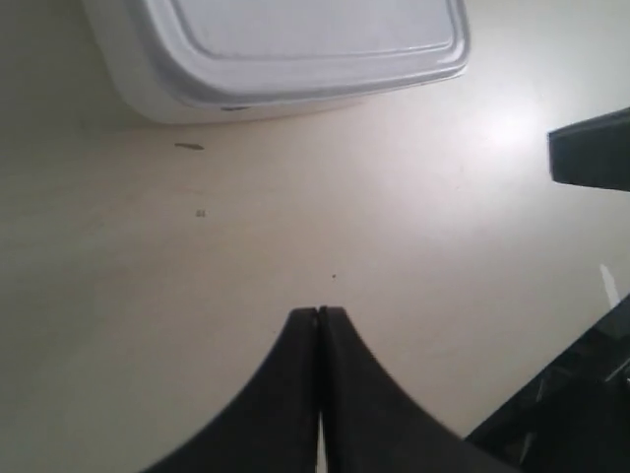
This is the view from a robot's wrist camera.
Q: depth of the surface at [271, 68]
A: About 184 mm.
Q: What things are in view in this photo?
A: A whitish lidded container, a pale tabletop, a dark gripper, and some dark objects at the right edge are in view.
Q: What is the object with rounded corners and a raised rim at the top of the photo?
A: It looks like a whitish plastic container with a lid.
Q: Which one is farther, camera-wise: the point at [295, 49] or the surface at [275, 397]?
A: The point at [295, 49].
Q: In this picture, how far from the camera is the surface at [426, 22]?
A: About 251 mm.
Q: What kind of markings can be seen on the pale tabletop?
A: A few small dark marks
